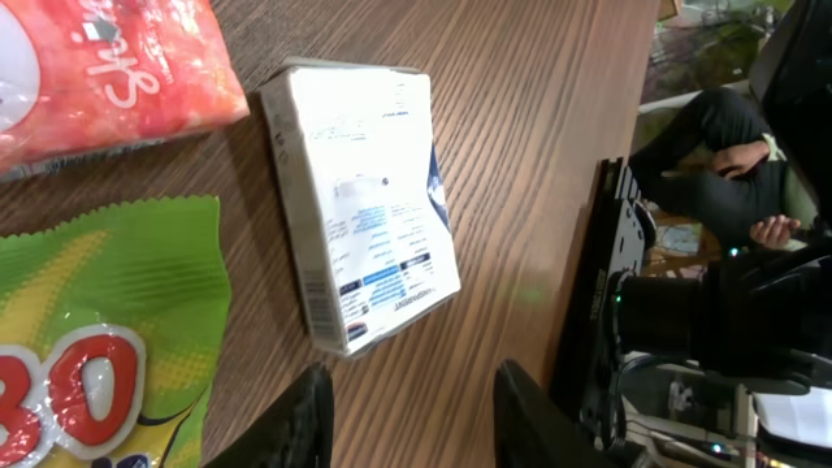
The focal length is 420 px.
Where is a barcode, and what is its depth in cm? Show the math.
Location: (325, 326)
Endpoints: (310, 272), (327, 339)
Size in the image = √((327 - 310)² + (339 - 272)²) = 69 px
Actual size ≈ 2.8 cm
Distance = focal length × actual size / size in the image = 420 × 2.8 / 69 = 17.0 cm
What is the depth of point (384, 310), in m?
0.181
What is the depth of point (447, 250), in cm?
21.3
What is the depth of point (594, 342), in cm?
32.0
